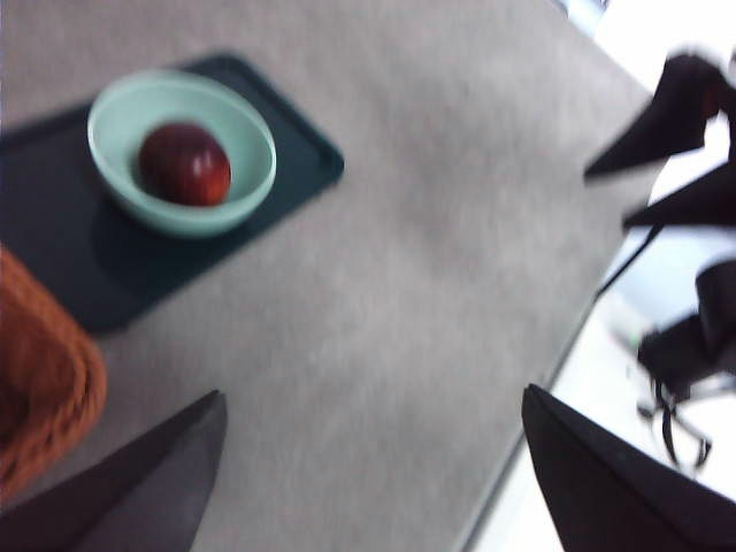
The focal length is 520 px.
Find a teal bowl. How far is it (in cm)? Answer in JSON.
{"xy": [139, 102], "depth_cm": 38.2}
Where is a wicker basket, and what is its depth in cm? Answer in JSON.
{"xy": [52, 368], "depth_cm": 27.0}
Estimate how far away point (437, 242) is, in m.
0.488
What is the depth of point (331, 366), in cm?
38.3
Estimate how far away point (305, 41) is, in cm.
56.1
